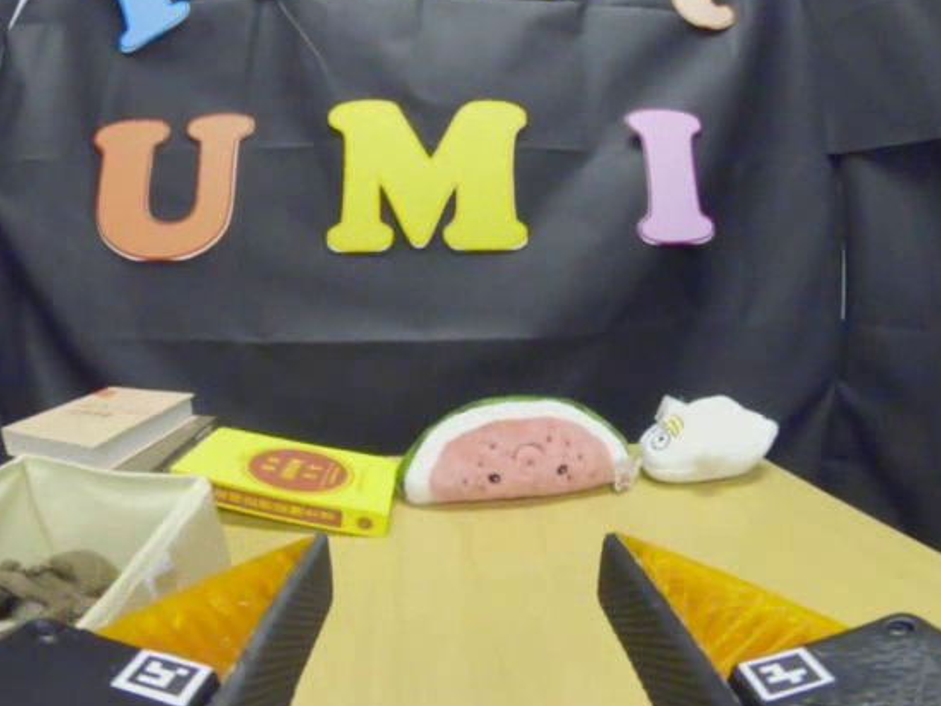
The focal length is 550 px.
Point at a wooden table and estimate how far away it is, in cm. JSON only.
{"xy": [465, 703], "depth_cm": 29.3}
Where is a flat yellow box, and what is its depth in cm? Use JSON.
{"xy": [293, 480], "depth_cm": 59.8}
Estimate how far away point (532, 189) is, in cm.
100.8
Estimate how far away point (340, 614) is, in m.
0.407
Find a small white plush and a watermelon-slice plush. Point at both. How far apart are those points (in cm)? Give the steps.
Small white plush: pixel (705, 437), depth ≈ 68.4 cm
Watermelon-slice plush: pixel (516, 454), depth ≈ 65.4 cm
Difference in the image plane ≈ 25.9 cm
Depth difference = 68.4 − 65.4 = 3.0 cm
Distance = √(difference in the image plane² + depth difference²) = √(25.9² + 3.0²) = 26.1 cm
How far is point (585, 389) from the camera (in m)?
1.020
